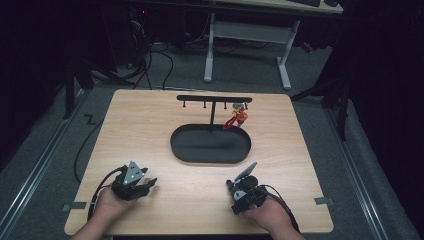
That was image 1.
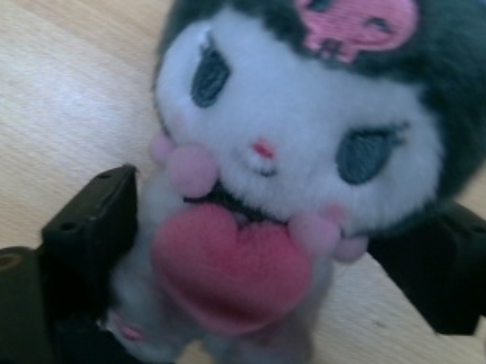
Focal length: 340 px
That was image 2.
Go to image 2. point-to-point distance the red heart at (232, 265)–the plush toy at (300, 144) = 22 millimetres.
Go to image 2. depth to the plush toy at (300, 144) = 51 millimetres.
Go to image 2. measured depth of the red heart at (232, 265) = 55 millimetres.
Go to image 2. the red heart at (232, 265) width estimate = 18 millimetres.
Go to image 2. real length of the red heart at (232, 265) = 27 millimetres.
